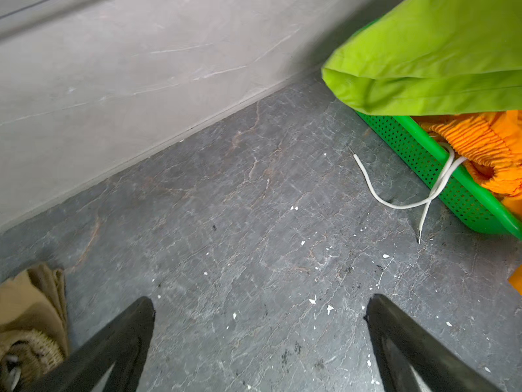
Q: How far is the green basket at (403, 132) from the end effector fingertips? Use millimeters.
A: 333
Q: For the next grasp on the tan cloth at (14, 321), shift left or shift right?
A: left
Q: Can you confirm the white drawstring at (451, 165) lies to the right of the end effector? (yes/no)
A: yes
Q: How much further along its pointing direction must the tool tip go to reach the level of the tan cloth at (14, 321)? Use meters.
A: 0.134
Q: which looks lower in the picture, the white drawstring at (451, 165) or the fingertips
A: the fingertips
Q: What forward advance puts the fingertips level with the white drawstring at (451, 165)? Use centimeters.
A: 18.2
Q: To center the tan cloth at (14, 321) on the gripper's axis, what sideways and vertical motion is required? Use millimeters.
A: 336 to the left and 202 down
